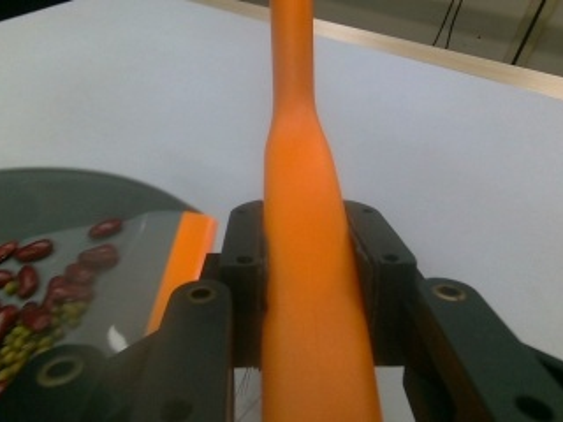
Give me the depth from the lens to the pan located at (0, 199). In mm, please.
167
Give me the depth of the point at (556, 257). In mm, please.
186
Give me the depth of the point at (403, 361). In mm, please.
80
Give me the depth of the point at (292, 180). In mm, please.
113
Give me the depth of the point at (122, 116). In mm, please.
258
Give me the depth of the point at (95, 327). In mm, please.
148
